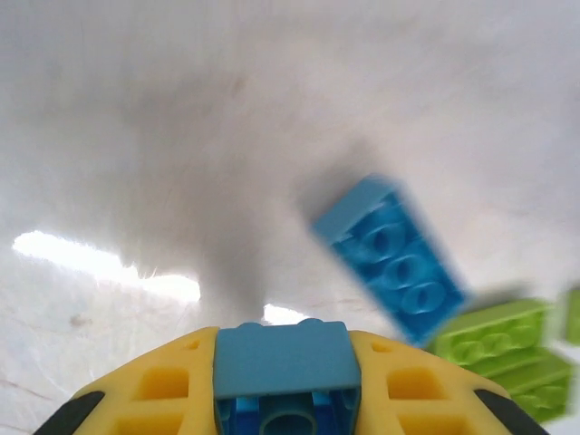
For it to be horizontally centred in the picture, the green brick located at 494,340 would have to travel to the left.
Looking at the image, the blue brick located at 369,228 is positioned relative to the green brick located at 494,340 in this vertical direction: up.
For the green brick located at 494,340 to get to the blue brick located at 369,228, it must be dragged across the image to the left.
